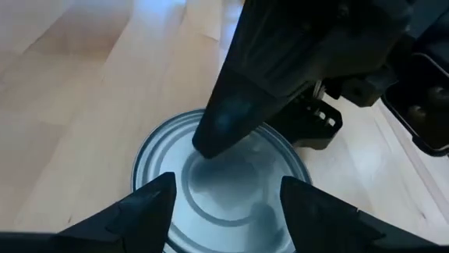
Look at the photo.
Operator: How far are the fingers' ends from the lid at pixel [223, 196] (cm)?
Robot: 0.8 cm
